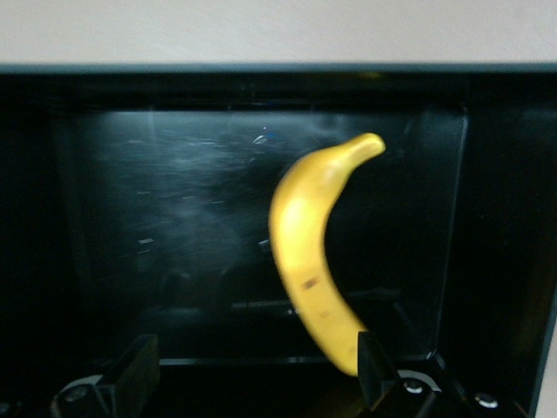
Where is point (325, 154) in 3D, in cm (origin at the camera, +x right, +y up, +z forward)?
(3.0, 3.9, 22.7)

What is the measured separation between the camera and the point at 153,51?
0.232 meters

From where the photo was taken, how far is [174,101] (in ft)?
0.764

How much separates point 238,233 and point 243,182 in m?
0.041

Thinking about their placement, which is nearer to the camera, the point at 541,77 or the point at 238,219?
the point at 541,77

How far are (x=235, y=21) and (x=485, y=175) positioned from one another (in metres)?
0.201

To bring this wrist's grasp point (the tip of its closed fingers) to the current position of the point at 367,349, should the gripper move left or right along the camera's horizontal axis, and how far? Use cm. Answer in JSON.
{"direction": "right", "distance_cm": 4.4}

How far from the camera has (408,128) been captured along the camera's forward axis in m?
0.246

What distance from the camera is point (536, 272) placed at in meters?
0.192

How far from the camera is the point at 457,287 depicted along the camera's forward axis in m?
0.264

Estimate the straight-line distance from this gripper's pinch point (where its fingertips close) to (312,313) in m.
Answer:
0.086

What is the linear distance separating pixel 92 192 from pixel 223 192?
0.327 feet

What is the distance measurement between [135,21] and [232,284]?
0.204m

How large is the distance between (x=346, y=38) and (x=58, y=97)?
0.195 metres

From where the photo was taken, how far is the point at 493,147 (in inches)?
8.77

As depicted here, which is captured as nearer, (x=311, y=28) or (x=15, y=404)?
(x=15, y=404)

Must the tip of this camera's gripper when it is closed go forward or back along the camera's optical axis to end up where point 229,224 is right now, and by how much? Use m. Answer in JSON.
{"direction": "forward", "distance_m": 0.100}

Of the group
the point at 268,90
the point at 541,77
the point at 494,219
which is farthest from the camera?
the point at 494,219

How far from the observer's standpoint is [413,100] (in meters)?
0.237

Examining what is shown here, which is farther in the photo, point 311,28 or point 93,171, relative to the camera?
point 93,171

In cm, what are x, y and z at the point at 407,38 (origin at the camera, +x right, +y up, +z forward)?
(8.8, 12.1, 23.2)

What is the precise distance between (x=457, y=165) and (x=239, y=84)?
0.176 metres

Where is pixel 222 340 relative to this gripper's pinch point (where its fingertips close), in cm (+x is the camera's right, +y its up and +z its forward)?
(-4.1, -4.8, 12.7)

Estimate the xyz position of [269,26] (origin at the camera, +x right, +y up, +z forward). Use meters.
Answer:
(-0.008, 0.127, 0.229)

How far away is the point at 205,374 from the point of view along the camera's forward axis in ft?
0.935

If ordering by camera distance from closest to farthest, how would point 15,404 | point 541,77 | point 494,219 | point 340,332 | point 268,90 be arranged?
point 15,404 → point 541,77 → point 268,90 → point 494,219 → point 340,332

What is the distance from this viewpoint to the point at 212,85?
183mm
